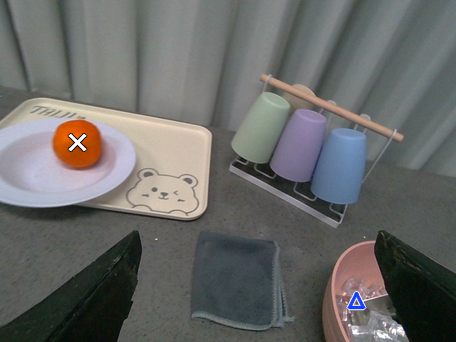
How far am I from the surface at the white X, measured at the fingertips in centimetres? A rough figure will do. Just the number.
41
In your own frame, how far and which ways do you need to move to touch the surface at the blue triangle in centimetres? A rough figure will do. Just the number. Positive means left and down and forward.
-15, 24, 15
